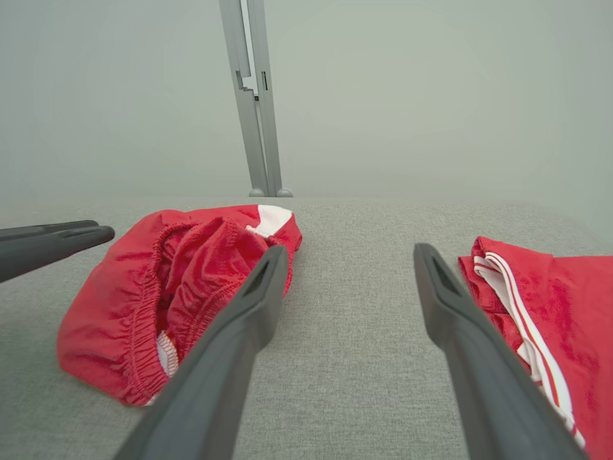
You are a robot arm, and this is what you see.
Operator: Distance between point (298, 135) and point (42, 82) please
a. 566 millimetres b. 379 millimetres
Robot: a
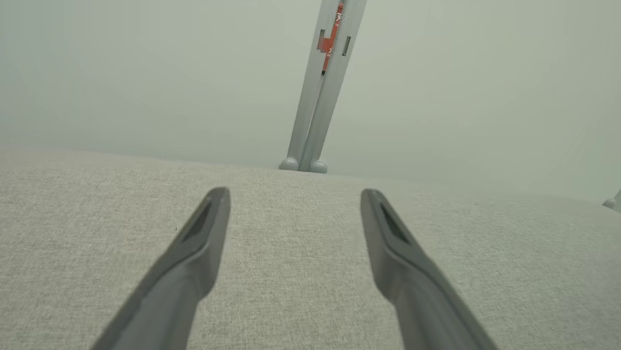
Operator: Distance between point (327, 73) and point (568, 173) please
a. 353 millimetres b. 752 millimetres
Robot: b
